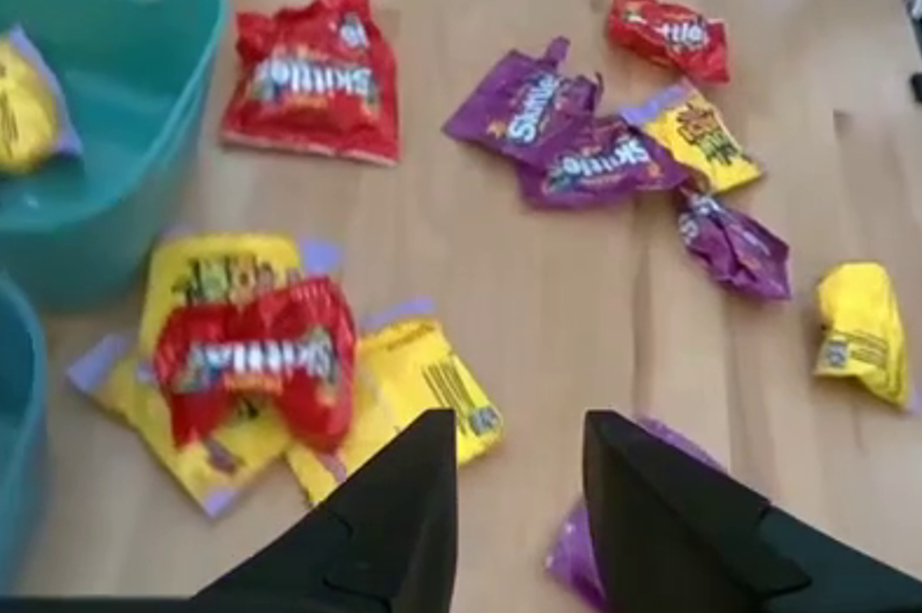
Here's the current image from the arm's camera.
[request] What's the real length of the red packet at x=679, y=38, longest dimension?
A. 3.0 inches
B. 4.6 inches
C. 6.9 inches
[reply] A
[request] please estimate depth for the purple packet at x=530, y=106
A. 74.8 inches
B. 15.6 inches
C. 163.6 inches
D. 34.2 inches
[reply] B
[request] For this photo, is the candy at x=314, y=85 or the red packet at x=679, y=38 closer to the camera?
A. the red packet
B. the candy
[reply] B
